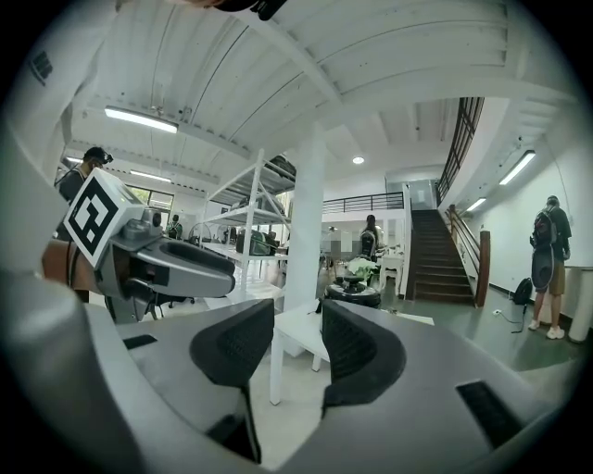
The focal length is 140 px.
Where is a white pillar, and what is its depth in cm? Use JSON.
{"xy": [308, 215], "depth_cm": 136.9}
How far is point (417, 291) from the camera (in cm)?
210.7
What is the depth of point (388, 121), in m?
4.338
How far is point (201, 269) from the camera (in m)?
0.113
